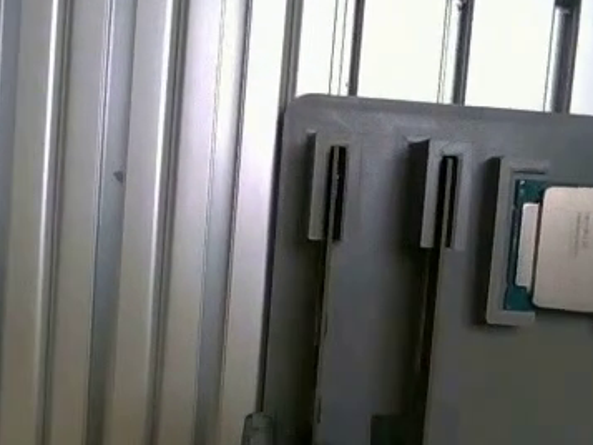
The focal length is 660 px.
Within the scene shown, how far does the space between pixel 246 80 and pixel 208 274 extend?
0.236 feet

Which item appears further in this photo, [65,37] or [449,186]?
[65,37]

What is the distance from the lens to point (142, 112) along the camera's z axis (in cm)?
23.5

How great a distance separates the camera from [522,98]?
244 millimetres

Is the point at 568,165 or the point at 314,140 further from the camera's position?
the point at 568,165

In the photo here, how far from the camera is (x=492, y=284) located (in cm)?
22.7

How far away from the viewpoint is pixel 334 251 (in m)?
0.23

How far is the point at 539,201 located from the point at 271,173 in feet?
0.31

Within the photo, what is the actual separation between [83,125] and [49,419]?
10.8 centimetres

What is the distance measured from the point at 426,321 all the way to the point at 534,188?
0.06 metres

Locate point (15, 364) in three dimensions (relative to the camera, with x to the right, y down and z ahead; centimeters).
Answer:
(-10.2, 5.2, 23.2)

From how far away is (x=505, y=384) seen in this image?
23.9 centimetres

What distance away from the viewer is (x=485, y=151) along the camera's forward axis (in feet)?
0.78

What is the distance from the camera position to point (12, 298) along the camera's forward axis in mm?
232

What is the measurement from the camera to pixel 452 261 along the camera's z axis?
23.6 cm

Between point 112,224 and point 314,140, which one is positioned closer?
point 314,140

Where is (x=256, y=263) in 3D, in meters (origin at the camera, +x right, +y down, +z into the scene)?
(-0.015, 0.015, 0.239)

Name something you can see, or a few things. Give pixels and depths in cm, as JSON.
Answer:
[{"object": "grey holder", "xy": [374, 258], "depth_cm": 23.5}, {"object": "processor", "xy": [588, 248], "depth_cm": 22.6}, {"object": "ram", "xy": [319, 339], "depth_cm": 22.2}]
